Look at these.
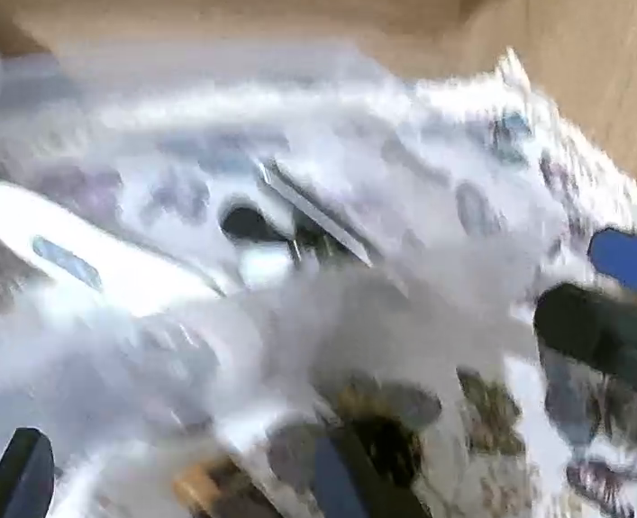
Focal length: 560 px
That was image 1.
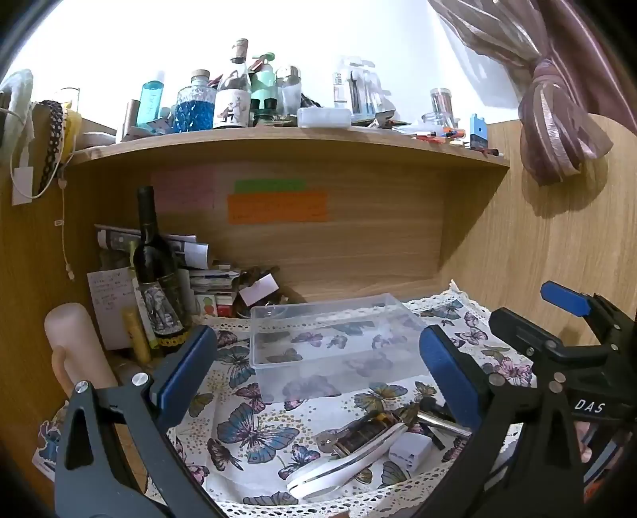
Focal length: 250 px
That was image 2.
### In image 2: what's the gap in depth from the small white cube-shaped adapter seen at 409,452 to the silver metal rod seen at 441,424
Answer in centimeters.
Around 4.8 centimeters deeper.

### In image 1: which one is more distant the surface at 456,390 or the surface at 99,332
The surface at 456,390, it's more distant.

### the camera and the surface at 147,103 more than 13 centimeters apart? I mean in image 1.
Yes

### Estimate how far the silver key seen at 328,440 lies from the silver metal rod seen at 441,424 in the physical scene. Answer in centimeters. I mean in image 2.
The distance is about 13.9 centimeters.

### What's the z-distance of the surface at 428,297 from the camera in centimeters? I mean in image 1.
19.9 centimeters from the camera.

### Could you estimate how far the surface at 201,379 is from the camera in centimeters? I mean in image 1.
The surface at 201,379 sits about 16.1 centimeters away.

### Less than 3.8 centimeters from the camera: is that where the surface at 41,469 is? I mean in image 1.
No

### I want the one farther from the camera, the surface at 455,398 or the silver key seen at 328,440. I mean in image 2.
My answer is the silver key seen at 328,440.

